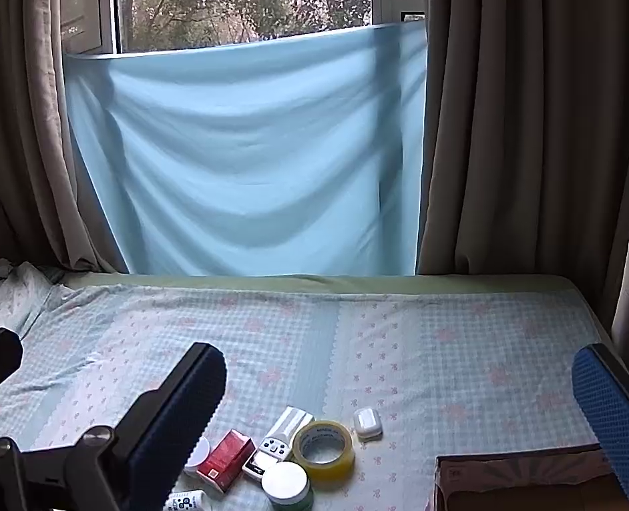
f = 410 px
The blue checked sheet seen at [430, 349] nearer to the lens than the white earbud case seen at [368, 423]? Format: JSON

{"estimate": false}

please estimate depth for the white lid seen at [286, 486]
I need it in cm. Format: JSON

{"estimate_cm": 53.2}

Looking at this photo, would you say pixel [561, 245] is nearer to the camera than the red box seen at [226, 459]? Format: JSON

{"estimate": false}

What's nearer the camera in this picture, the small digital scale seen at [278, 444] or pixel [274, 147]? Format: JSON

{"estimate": "small digital scale seen at [278, 444]"}

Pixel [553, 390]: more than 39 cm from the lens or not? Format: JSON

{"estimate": true}

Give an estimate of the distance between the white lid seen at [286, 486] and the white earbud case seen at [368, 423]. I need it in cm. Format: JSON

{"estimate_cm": 18.8}

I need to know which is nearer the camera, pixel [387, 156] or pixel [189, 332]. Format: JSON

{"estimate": "pixel [189, 332]"}

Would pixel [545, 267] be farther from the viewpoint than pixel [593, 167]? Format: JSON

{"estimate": true}

